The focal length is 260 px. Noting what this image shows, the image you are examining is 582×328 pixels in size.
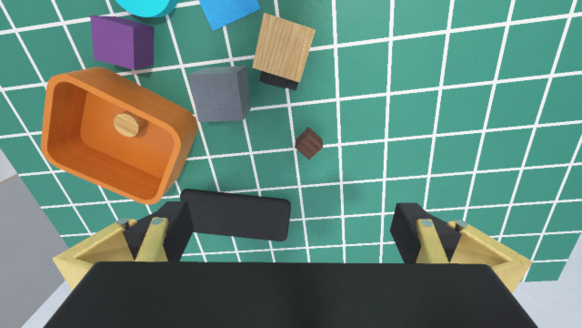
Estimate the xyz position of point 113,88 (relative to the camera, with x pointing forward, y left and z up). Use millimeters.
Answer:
(270, 182, 77)

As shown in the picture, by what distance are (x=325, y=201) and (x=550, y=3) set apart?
1.011 feet

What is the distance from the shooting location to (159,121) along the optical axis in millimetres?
268

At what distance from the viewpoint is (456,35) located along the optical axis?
0.873 ft

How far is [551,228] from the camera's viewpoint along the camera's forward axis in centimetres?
37.2

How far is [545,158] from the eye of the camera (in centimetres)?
32.3

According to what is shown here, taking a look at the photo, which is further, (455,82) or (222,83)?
(455,82)

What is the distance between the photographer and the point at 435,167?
336mm

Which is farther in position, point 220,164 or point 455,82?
point 220,164

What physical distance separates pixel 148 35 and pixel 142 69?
0.137 ft

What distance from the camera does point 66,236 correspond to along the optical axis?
0.420 m

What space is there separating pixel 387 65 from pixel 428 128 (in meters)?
0.093

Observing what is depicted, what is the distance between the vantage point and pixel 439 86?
29.0 cm

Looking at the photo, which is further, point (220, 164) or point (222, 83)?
point (220, 164)

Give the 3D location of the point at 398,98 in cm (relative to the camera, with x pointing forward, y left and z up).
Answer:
(29.8, -12.1, 7.3)

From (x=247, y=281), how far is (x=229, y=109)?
8.45 inches

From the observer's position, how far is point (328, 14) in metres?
0.262
